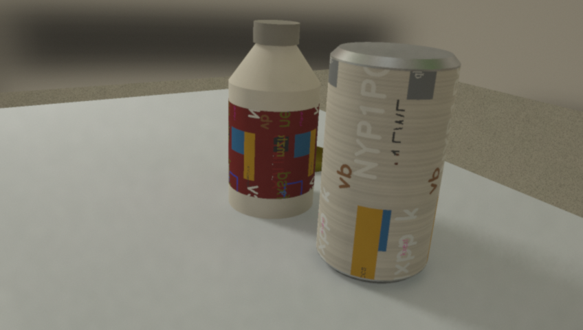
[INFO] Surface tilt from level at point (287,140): 90 deg
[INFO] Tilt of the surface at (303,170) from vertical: 0 deg
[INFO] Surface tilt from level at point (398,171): 90 deg
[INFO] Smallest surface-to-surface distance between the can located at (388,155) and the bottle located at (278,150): 32 mm
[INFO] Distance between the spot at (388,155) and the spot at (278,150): 96 mm
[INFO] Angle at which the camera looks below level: 21 deg
